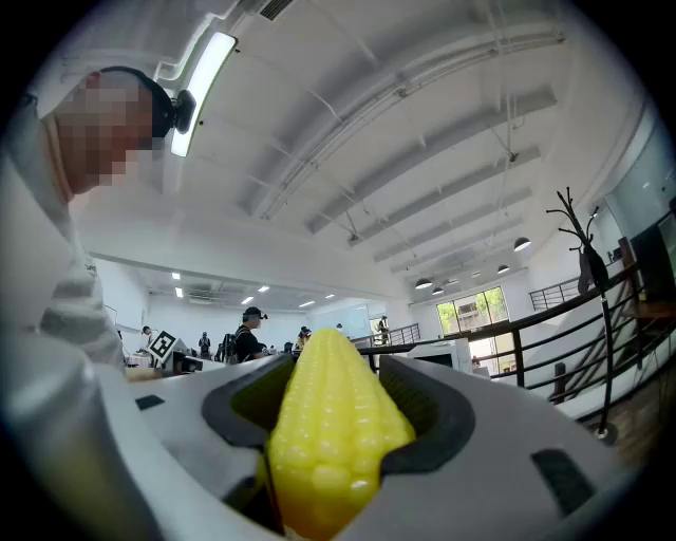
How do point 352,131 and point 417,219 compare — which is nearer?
point 352,131

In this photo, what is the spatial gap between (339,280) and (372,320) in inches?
130.18

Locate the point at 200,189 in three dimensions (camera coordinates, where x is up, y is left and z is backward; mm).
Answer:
(1378, 2191, -1903)

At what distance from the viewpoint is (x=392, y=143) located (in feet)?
6.472

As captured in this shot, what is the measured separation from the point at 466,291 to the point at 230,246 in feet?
27.531

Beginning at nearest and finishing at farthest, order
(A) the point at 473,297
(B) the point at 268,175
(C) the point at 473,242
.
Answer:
(B) the point at 268,175, (C) the point at 473,242, (A) the point at 473,297

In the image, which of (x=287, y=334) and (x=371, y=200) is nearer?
(x=371, y=200)

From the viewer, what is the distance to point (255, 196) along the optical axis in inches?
94.89

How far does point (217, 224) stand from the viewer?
223.0 cm

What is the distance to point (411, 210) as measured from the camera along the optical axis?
3.576 meters

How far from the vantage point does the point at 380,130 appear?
1771mm

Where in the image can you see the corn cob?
[334,435]

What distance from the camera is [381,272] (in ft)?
19.762

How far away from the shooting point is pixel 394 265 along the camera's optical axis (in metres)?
6.545

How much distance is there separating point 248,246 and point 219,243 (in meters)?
0.498

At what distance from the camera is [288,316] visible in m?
7.362

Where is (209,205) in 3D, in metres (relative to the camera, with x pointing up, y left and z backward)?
(1.214, 2.202, -2.198)

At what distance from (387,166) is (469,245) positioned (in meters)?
4.711
